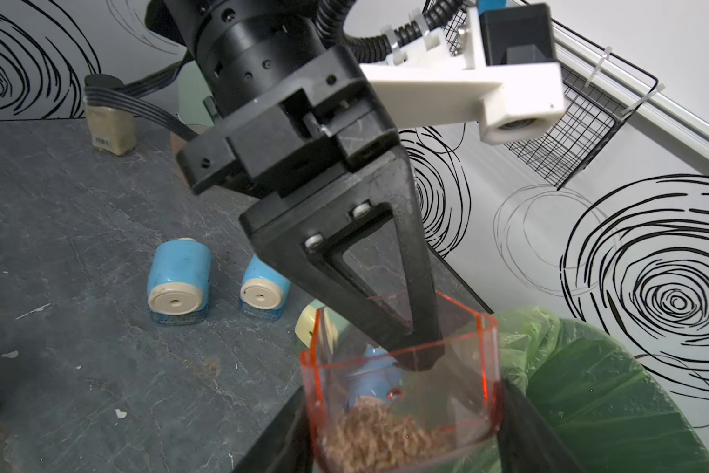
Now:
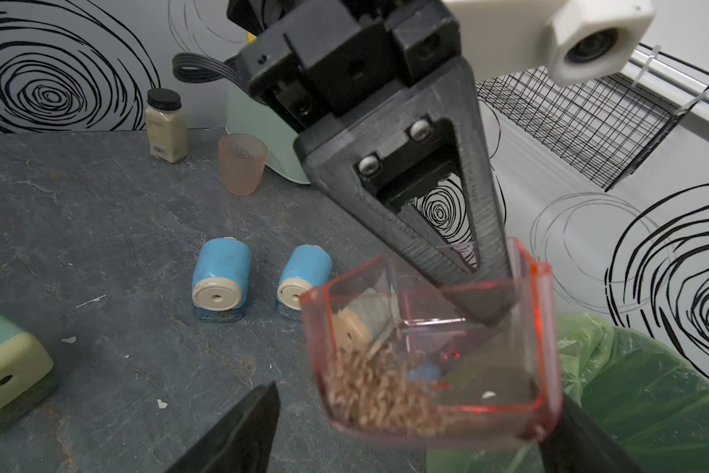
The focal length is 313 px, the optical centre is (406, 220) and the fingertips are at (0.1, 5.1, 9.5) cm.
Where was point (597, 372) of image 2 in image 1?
[545, 359]
